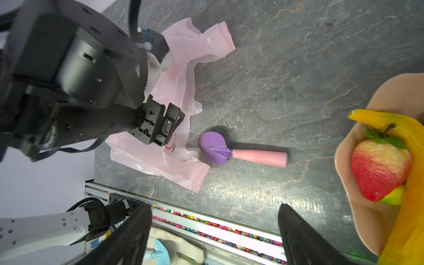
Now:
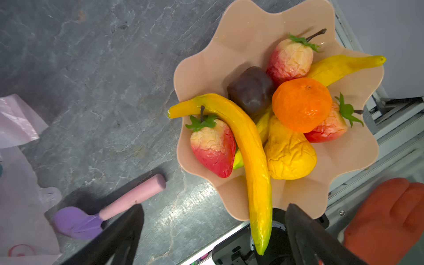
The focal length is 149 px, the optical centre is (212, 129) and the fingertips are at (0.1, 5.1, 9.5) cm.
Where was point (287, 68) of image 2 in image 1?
out of view
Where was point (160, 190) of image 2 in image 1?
[282, 166]
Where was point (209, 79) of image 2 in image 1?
[408, 103]
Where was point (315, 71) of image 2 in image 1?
out of view
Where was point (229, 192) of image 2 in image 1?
[363, 216]
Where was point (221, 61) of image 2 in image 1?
out of view
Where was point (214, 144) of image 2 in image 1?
[394, 164]
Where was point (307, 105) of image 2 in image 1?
out of view
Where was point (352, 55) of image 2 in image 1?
out of view
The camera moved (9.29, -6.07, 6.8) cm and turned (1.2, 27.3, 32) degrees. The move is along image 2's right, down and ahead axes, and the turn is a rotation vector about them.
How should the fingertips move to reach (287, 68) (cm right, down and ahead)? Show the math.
In image 1: out of view, so can't triangulate
Depth by eye ≈ 18.0 cm
Right of the camera ≈ 9.1 cm
Down from the camera ≈ -6.8 cm
From the fingertips = (right, down, depth) - fingertips = (9.1, -6.8, 18.0) - (0.1, 5.1, 9.5) = (9.0, -11.9, 8.5) cm
Would the fingertips close on that exact spot? no
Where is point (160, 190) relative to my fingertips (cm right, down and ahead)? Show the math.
In image 1: (282, 166)
Lens distortion: small
Corrected for the turn = (282, 166) rotated by (-1.2, -27.3, -32) degrees = (218, 145)
Parallax in x = 218 - 160 = 58 px
Pixels from centre = 218 - 212 = 6 px
Depth = (focal length × move right - pixels from centre × move ahead) / parallax = (149 × 9.29 - 6 × 6.8) / 58 = (1384.21 - 40.8) / 58 = 1343.41 / 58 = 23.2 cm
Right of the camera ≈ -8.2 cm
Down from the camera ≈ 8.9 cm
From the fingertips = (right, down, depth) - fingertips = (-8.2, 8.9, 23.2) - (0.1, 5.1, 9.5) = (-8.3, 3.8, 13.7) cm
Would the fingertips close on that exact spot? no
